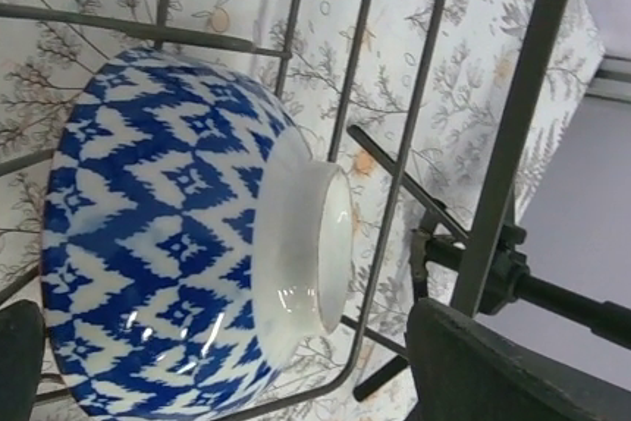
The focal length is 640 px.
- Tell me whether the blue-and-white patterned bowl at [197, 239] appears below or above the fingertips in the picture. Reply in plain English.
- The blue-and-white patterned bowl at [197, 239] appears above the fingertips in the picture.
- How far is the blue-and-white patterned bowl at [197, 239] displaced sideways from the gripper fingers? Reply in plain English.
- Maybe 0.6 cm left.
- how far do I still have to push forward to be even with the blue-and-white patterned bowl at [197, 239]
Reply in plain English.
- About 1.0 cm, forward only.
